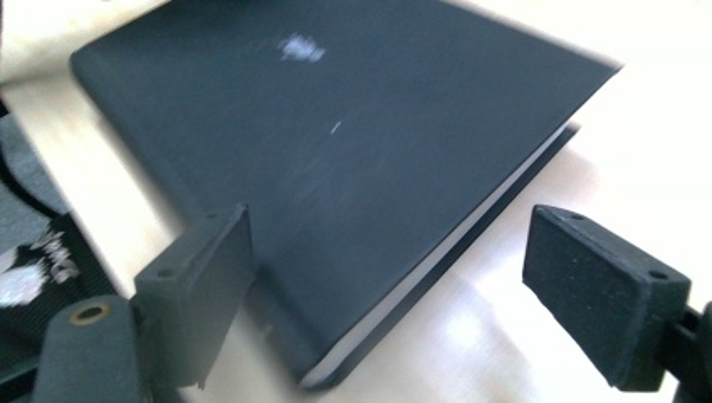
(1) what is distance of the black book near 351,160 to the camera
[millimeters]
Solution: 122 mm.
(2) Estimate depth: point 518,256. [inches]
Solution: The depth is 5.3 in.
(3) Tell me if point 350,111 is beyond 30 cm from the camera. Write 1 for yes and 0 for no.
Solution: 0
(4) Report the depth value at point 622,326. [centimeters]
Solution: It's about 6.3 cm away.
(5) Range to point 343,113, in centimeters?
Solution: Estimated at 13.4 cm.
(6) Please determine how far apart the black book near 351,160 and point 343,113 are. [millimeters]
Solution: Best guess: 23 mm.
